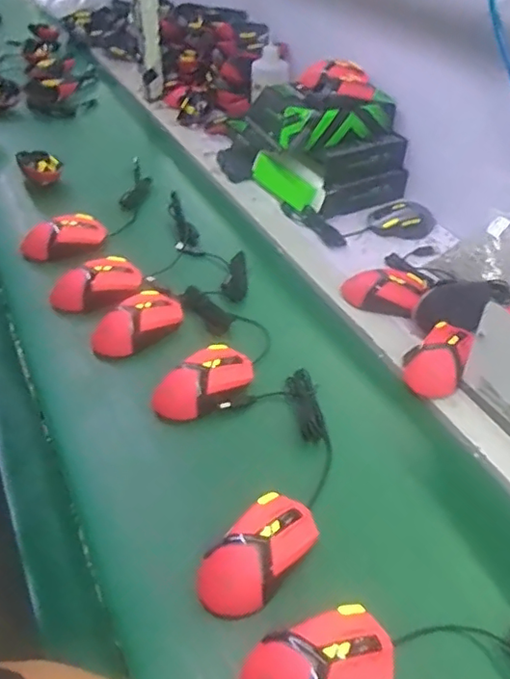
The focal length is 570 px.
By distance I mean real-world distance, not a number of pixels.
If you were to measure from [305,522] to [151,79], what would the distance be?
45.03 inches

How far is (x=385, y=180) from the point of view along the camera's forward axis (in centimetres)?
102.2

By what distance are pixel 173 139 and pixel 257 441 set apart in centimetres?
81.6

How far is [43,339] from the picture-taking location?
792mm

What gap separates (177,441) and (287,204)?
512mm

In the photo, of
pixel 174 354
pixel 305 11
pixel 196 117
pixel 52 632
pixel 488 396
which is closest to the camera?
pixel 52 632

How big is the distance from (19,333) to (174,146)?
22.59 inches

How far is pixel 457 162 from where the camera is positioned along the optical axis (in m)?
1.351

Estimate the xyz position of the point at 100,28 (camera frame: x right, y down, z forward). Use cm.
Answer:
(-47.5, -96.1, 176.6)

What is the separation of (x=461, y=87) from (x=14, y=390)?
1206 mm

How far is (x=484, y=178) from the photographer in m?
1.278

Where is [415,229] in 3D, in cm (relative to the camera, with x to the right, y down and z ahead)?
(27.3, -18.7, 95.7)

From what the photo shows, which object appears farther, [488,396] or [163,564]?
[488,396]

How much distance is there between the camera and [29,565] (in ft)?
1.798

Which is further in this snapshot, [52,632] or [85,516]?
[85,516]

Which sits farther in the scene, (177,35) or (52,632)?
(177,35)

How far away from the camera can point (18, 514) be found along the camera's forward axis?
571 millimetres

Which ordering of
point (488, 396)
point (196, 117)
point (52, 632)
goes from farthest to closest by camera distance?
1. point (196, 117)
2. point (488, 396)
3. point (52, 632)

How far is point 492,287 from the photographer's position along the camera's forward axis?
2.543ft

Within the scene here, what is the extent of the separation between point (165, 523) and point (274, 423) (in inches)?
6.31

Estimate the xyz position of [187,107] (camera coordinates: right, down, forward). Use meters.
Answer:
(-0.154, -0.534, 1.309)

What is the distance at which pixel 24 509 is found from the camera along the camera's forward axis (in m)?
0.577

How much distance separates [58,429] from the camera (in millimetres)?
684
